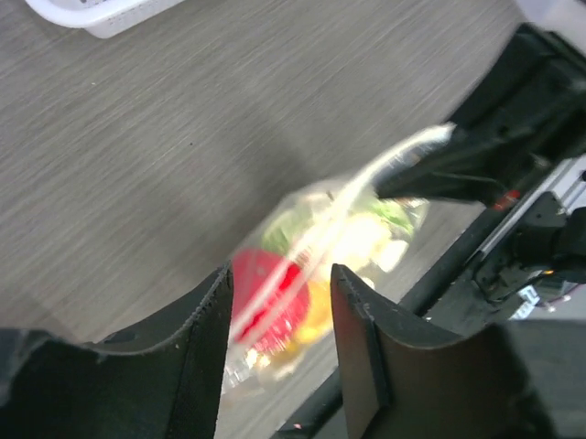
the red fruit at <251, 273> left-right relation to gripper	left
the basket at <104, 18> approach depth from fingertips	23.9 cm
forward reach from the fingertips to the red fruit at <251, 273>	6.2 cm
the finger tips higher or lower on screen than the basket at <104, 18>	lower
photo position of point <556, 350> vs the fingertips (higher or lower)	lower
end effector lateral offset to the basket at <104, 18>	left: 15.2 cm
